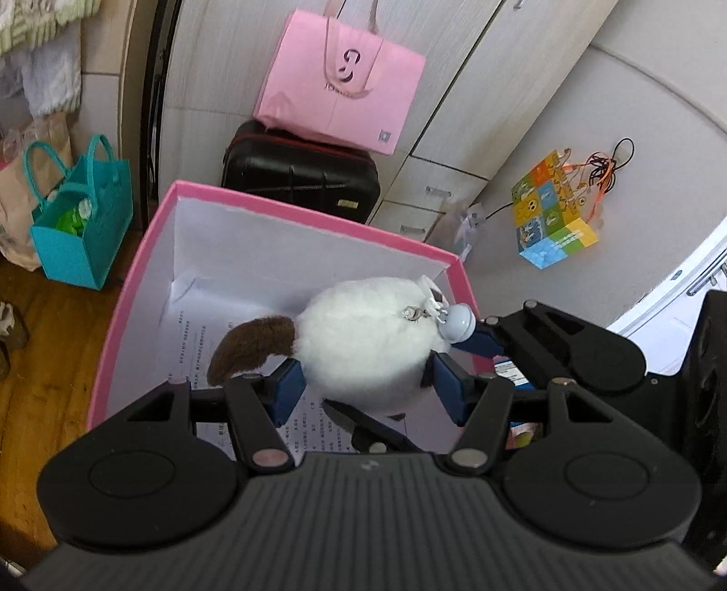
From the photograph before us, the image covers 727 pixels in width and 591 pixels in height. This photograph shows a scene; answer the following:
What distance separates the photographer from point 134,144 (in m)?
0.83

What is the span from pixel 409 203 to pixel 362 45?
23.71 inches

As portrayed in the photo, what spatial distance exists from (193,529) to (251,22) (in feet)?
2.68

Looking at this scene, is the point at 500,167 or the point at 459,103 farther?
the point at 500,167

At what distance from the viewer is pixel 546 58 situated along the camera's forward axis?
2.381 feet

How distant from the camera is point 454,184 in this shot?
1.10 meters

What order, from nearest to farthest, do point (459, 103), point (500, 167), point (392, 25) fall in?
point (392, 25), point (459, 103), point (500, 167)

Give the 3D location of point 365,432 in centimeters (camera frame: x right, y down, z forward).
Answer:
(-0.1, 6.4, 13.3)

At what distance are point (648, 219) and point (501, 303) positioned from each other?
0.54 m

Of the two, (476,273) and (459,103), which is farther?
(476,273)

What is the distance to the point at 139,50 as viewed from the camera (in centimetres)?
60.9

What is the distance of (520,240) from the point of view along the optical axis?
0.82 meters

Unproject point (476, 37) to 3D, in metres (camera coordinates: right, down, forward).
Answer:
(0.277, -0.619, 0.667)

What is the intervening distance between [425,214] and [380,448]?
1121 mm

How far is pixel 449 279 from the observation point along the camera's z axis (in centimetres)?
24.8

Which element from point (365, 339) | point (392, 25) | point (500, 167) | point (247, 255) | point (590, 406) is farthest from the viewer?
point (500, 167)

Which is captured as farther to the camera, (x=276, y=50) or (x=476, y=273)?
(x=476, y=273)

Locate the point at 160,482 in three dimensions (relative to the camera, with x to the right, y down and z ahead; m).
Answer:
(-0.039, 0.038, 0.046)

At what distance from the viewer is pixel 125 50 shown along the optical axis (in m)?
0.55

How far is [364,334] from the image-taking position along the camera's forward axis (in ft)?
0.45

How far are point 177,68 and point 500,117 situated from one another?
0.90 meters

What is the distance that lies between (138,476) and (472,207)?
3.993 ft

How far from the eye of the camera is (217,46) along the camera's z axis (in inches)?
22.40
